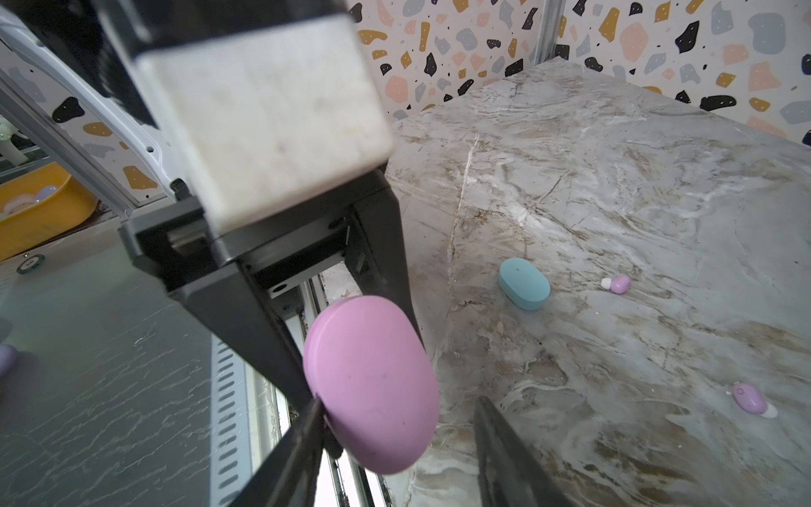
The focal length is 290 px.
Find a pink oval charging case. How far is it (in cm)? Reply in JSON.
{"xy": [370, 375], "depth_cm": 9.7}
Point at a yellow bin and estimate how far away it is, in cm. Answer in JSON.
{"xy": [66, 208], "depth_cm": 52.4}
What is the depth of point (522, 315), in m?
0.318
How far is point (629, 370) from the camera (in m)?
0.271
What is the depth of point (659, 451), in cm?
23.2
